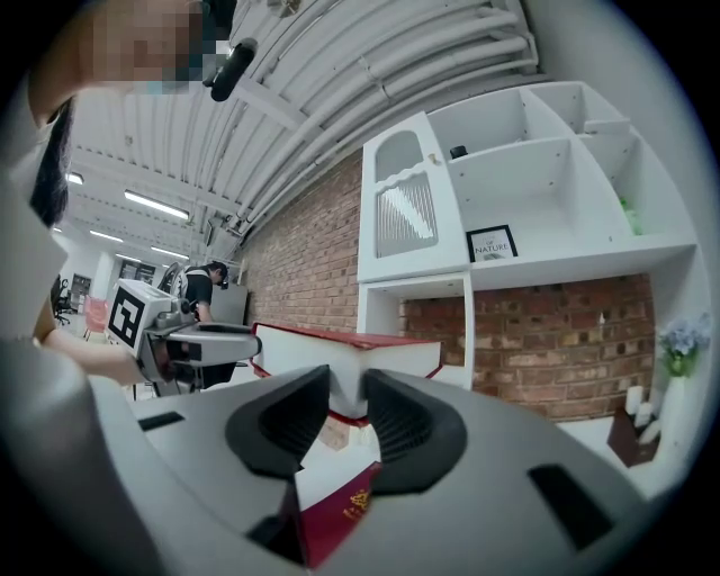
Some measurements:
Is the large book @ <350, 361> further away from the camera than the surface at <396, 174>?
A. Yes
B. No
B
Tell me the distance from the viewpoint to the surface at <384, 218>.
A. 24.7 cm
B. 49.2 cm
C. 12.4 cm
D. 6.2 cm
B
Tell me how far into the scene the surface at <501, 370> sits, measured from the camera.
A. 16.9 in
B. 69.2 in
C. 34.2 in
A
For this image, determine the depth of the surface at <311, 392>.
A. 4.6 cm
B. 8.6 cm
B
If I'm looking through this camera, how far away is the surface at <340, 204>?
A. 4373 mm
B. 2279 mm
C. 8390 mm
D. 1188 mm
D
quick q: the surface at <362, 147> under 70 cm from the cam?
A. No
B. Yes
A
